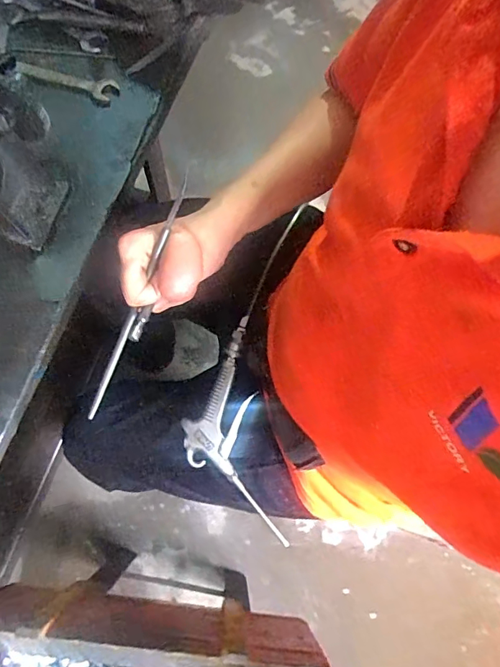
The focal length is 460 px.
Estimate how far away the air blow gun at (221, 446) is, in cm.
53.0
